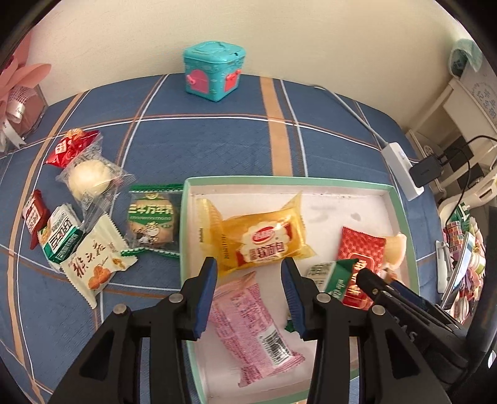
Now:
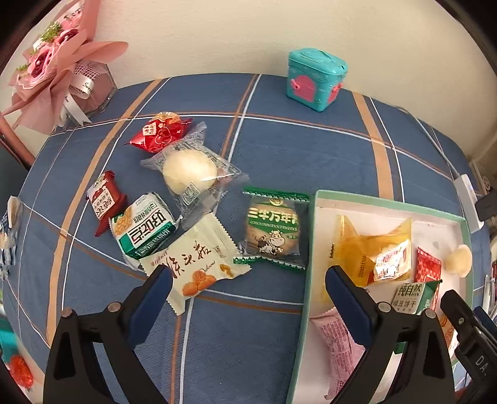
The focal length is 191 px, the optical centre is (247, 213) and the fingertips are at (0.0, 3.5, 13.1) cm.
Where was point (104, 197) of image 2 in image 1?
[33, 214]
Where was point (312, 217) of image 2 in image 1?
[182, 205]
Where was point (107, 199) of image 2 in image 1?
[35, 215]
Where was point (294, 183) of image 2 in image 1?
[177, 175]
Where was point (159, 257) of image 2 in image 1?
[72, 258]
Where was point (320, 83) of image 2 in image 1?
[211, 73]
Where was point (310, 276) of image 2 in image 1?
[179, 261]
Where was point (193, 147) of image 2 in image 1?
[88, 158]
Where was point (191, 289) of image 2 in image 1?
[94, 283]
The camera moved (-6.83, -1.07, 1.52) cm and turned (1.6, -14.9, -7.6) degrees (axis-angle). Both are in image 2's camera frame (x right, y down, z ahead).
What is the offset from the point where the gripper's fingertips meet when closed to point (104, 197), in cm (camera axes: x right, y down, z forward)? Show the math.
Match in image 1: (33, 214)
Lens distortion: too large to triangulate
Depth ≈ 17.7 cm
Right of the camera ≈ -16.7 cm
Down from the camera ≈ -1.8 cm
From the fingertips = (right, down, depth) - fingertips = (-16.7, -1.8, 17.7) - (0.0, 3.5, 13.1) = (-16.7, -5.3, 4.6) cm
Between the fingers? no
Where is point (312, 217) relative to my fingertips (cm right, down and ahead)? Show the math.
Match in image 1: (182, 205)
Lens distortion: small
With the camera's turn undone = (182, 205) rotated by (-1.6, 14.9, 7.6) degrees = (235, 206)
Disparity in x = 235 - 312 = -77 px
Pixels from centre = 235 - 247 = -12 px
Depth = (focal length × move right - pixels from centre × move ahead) / disparity = (191 × (-6.83) - (-12) × 1.52) / (-77) = (-1304.53 - (-18.24)) / (-77) = -1286.29 / (-77) = 16.7 cm
Right of the camera ≈ 5.9 cm
Down from the camera ≈ 0.4 cm
From the fingertips = (right, down, depth) - fingertips = (5.9, 0.4, 16.7) - (0.0, 3.5, 13.1) = (5.9, -3.1, 3.6) cm
Between the fingers? no
